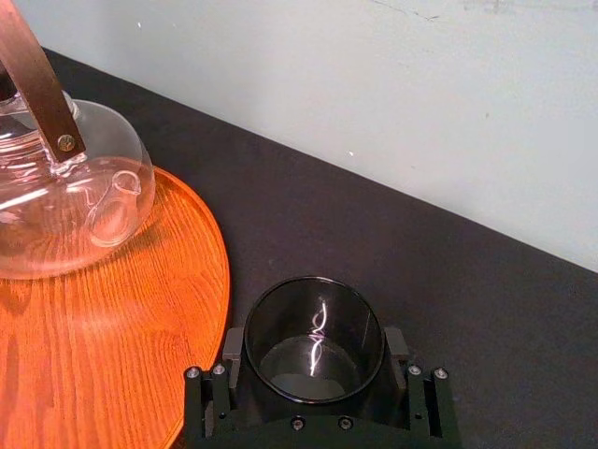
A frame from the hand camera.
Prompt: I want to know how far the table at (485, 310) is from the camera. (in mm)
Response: 251 millimeters.

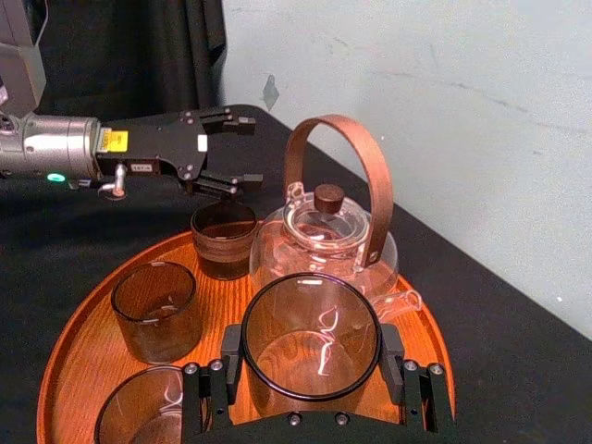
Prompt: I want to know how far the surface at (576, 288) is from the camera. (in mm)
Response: 361 millimeters.

